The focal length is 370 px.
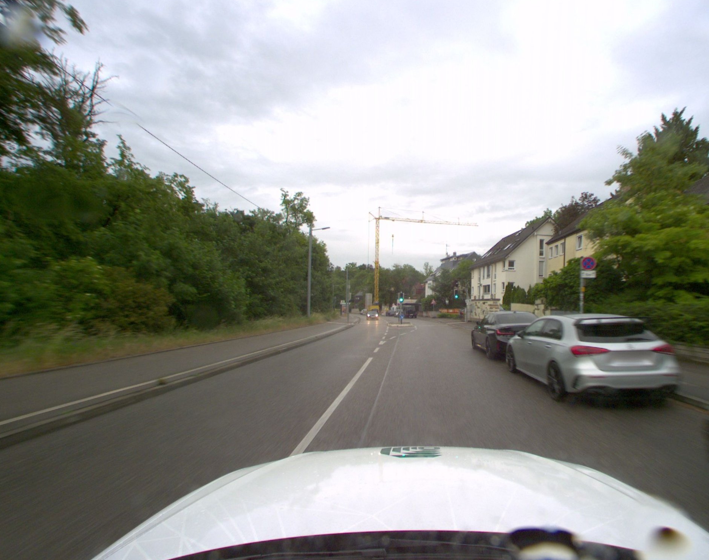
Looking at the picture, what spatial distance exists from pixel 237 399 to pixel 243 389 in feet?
2.83

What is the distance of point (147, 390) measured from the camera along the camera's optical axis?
7074 mm

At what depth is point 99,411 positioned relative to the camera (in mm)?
6012

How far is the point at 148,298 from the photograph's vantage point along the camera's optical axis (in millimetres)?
14808

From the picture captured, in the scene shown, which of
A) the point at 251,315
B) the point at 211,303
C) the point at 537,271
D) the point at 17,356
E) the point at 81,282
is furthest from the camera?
the point at 537,271

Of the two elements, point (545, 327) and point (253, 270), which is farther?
point (253, 270)

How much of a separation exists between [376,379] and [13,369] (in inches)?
284

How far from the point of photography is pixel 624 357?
4.87 metres

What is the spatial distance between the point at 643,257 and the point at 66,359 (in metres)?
17.8

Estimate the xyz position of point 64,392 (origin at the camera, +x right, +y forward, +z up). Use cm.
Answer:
(-476, 676, -189)

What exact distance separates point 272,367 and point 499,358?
647 centimetres

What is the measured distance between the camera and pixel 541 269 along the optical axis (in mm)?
44273

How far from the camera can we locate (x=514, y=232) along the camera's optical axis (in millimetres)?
55208

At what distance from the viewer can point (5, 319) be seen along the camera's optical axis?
10.2 m

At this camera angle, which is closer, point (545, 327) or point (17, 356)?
point (545, 327)

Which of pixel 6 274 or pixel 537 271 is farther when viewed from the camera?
pixel 537 271

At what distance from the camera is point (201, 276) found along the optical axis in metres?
18.1

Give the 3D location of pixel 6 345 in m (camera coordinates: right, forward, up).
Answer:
(-7.47, 9.11, -1.46)

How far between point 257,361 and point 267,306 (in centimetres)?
1465

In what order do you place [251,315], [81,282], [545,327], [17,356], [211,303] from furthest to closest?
1. [251,315]
2. [211,303]
3. [81,282]
4. [17,356]
5. [545,327]

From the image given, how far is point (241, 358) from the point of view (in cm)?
1126

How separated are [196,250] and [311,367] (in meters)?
12.9

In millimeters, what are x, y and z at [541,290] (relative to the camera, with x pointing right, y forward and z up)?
(10395, 18974, -527)
